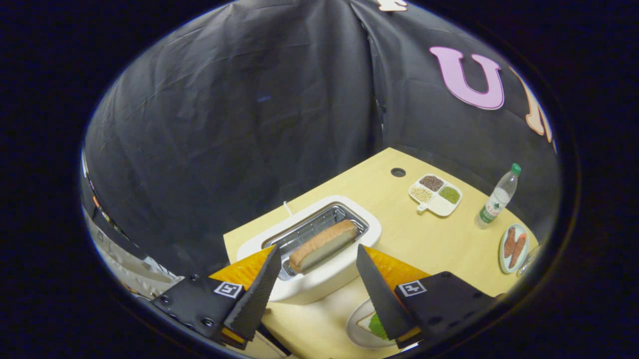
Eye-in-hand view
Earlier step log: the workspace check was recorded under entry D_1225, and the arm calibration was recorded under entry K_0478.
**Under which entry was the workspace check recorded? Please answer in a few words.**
Entry D_1225

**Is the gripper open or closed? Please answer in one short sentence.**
The gripper is open.

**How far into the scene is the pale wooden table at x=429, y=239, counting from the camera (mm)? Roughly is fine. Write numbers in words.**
three hundred sixteen millimetres

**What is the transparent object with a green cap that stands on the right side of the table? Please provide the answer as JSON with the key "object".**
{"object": "bottle"}

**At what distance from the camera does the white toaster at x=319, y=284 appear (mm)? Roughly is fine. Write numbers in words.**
one hundred fifty millimetres

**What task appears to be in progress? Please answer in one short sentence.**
The robot appears to be preparing food, reaching for the bread at the toaster.

